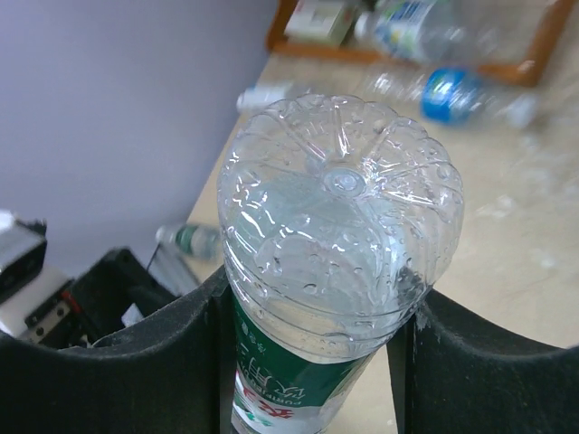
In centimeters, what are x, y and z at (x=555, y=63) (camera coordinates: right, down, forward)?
(29.9, -17.3, 41.6)

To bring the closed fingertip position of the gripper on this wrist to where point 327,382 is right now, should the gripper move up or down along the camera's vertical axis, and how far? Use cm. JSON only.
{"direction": "down", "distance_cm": 2.8}

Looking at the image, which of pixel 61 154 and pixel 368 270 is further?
pixel 61 154

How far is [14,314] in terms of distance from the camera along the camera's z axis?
0.924 feet

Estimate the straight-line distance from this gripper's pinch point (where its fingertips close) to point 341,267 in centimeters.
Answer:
6.5

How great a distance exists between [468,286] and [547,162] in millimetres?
160

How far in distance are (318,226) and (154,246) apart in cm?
85.5

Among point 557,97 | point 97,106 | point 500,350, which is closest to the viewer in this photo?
point 500,350

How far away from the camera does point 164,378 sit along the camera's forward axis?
6.9 centimetres

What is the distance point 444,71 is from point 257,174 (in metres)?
0.429

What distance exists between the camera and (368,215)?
89 millimetres

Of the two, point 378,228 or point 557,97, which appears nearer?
point 378,228

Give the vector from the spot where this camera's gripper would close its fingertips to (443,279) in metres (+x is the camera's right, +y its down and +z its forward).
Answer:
(0.174, 0.057, 0.302)

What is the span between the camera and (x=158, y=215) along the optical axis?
2.775 ft

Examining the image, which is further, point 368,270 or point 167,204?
point 167,204

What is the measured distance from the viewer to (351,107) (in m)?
0.104

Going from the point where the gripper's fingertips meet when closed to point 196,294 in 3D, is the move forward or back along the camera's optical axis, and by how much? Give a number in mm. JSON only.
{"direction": "back", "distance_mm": 43}

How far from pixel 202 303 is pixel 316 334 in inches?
1.15

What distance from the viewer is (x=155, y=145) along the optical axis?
760mm

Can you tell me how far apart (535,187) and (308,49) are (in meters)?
0.445

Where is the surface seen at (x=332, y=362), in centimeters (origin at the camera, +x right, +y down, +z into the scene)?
(1.1, 3.7, 9.7)

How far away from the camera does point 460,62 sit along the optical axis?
438 mm

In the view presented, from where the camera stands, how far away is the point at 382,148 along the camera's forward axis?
0.317 ft

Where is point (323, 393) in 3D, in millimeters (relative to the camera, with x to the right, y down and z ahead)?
(10, 52, 113)

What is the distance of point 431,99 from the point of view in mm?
449

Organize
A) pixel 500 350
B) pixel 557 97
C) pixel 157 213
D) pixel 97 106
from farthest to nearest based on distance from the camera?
pixel 157 213 > pixel 97 106 > pixel 557 97 > pixel 500 350

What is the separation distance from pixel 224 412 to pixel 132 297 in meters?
0.260
